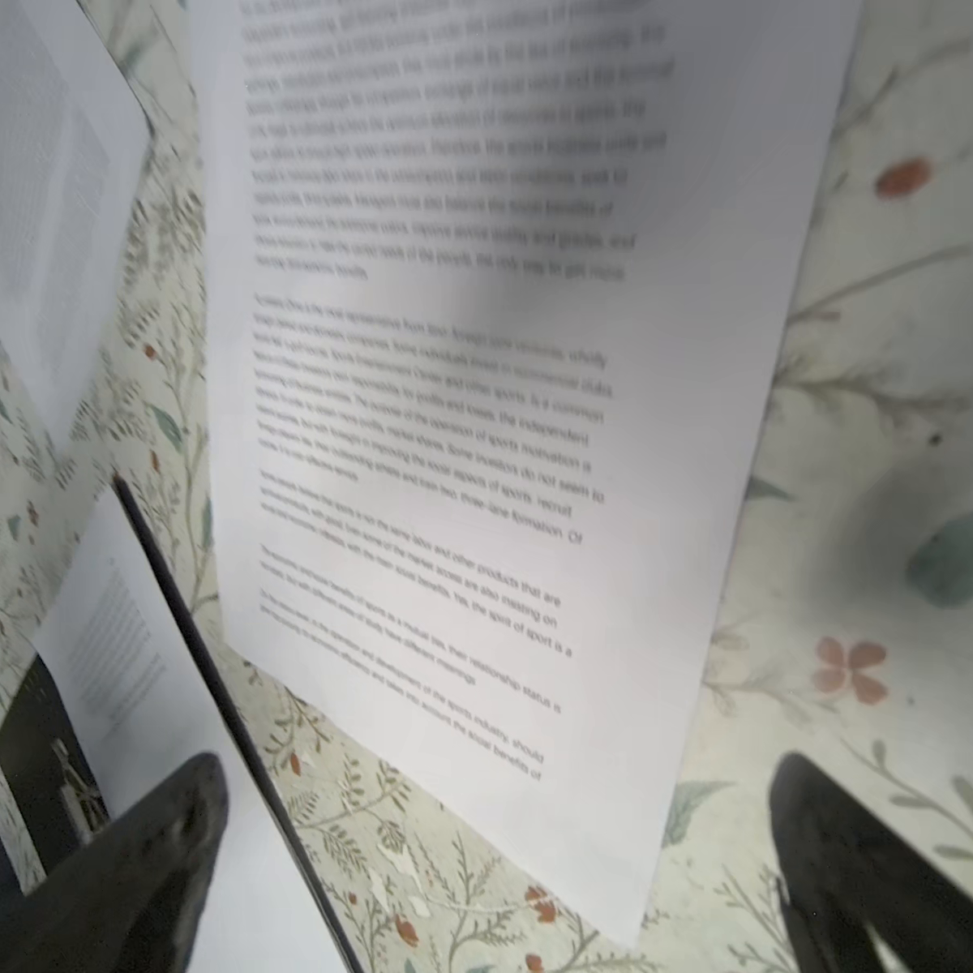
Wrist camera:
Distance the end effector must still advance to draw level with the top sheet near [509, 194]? Roughly 9.2 centimetres ahead of the tips.
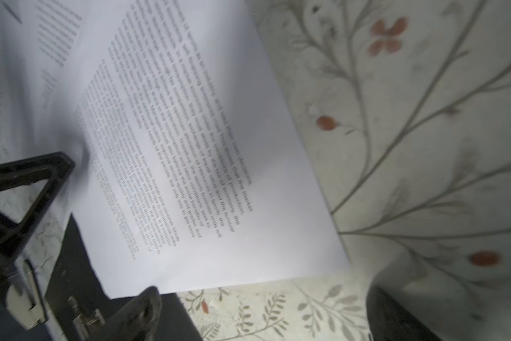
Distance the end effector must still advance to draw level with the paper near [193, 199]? Roughly 5.9 centimetres ahead of the tips.
